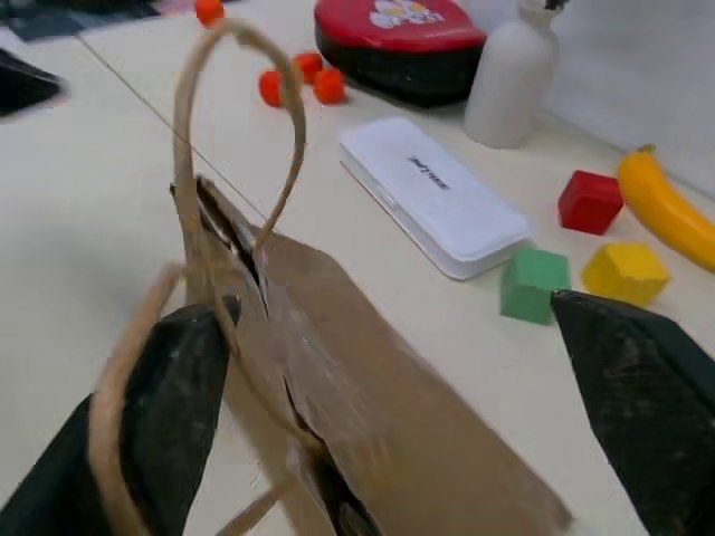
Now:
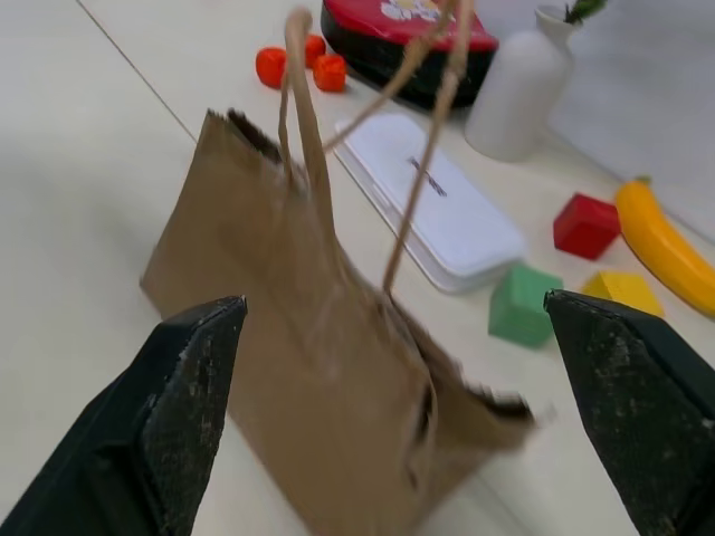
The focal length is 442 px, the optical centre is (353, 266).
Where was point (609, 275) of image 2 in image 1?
[615, 247]
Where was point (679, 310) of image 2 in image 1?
[690, 273]
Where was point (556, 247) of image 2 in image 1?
[561, 225]
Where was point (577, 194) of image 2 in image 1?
[577, 172]
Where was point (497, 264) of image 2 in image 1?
[503, 247]
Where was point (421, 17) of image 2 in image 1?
[410, 21]
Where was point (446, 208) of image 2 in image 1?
[450, 201]
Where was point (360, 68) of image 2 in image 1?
[357, 77]
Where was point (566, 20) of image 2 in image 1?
[547, 7]
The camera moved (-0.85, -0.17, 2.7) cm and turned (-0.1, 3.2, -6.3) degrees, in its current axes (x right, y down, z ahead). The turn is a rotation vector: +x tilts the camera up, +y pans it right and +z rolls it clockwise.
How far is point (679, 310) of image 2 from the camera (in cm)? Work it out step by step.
Same point in image 1: (690, 273)
Lens distortion: small
Corrected for the turn = (690, 273) rotated by (0.1, -3.2, 6.3) degrees = (650, 306)
Shift in x = 650 − 679 = -29 px
Pixels from centre = 650 − 353 = 297 px
Depth = (focal length × move right − pixels from centre × move ahead) ÷ shift = (442 × (-0.85) − 297 × 2.7) ÷ (-29) = (-375.7 − 801.9) ÷ (-29) = -1177.6 ÷ (-29) = 40.6 cm
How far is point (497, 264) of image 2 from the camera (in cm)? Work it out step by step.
Same point in image 1: (503, 247)
Lens distortion: small
Corrected for the turn = (503, 247) rotated by (0.1, -3.2, 6.3) degrees = (477, 262)
Shift in x = 477 − 497 = -20 px
Pixels from centre = 477 − 353 = 124 px
Depth = (focal length × move right − pixels from centre × move ahead) ÷ shift = (442 × (-0.85) − 124 × 2.7) ÷ (-20) = (-375.7 − 334.8) ÷ (-20) = -710.5 ÷ (-20) = 35.5 cm
